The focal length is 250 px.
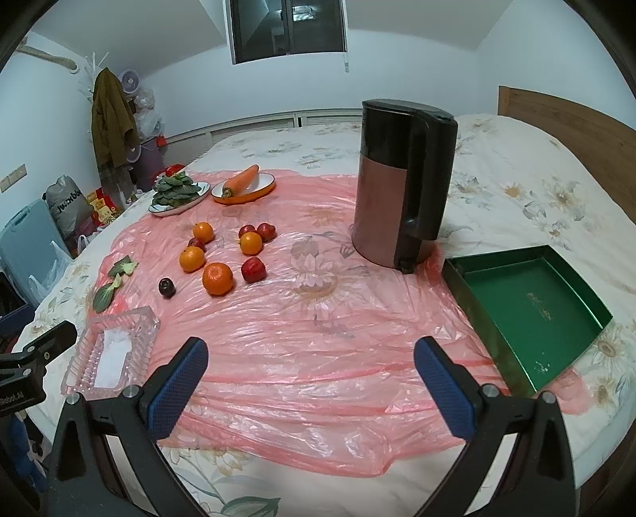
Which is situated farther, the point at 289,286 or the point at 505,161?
the point at 505,161

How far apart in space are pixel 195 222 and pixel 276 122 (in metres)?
1.739

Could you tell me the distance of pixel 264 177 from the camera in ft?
2.101

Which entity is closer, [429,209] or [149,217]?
[429,209]

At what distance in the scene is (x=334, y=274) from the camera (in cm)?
33.7

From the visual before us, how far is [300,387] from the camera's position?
203 mm

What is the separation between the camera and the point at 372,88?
1.554 m

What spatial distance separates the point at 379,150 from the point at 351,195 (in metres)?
0.236

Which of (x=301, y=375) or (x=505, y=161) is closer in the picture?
(x=301, y=375)

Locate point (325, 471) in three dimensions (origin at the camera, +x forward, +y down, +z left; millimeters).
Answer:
(143, 160, -12)

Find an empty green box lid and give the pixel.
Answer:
[528,310]

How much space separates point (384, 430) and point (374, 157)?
1.011ft

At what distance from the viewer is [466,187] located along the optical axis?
0.573 metres

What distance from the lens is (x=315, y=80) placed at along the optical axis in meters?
1.555

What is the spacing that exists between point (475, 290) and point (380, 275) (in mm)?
148

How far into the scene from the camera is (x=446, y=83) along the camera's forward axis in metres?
1.387

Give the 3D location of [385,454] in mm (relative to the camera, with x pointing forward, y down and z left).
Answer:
(148, 151, -60)

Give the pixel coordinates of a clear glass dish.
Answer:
(107, 351)

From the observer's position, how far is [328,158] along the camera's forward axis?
0.775 m
